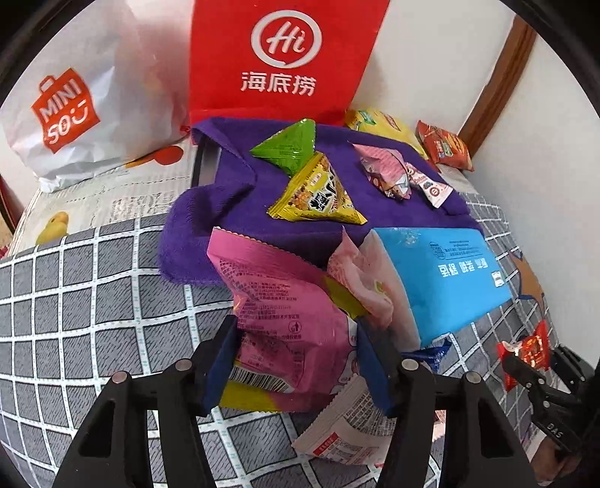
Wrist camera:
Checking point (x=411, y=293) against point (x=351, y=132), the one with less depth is point (x=411, y=293).
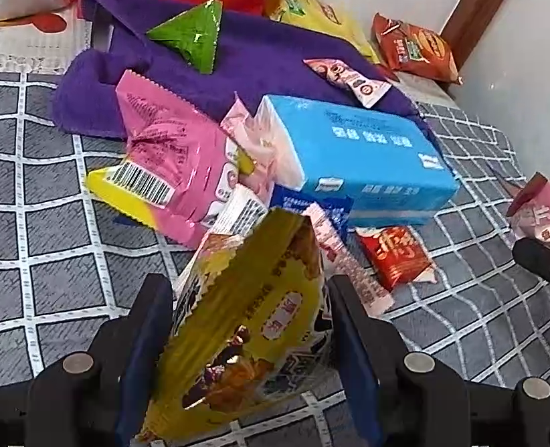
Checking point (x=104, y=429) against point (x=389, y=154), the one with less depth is point (x=104, y=429).
